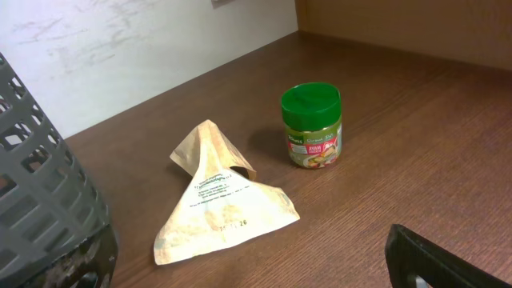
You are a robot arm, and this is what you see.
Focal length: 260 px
**Sideways move to line up with the green-lidded jar at column 311, row 124, please.**
Right by 6.0 cm.

**Approach-axis distance from fingertips to the cream paper pouch at column 220, row 196, please.**
Approx. 13.2 cm.

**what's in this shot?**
A jar with a green lid and a creased cream paper or bag sit on a brown wood-look surface, with a grey mesh container at the left and dark gripper tips at the bottom corners.

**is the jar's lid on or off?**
on

**What is the forward (approach-axis) distance from the jaw tips to the green-lidded jar at column 311, row 124?**
Approx. 18.9 cm.

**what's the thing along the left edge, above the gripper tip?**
It's a grey container or basket with a perforated mesh side.

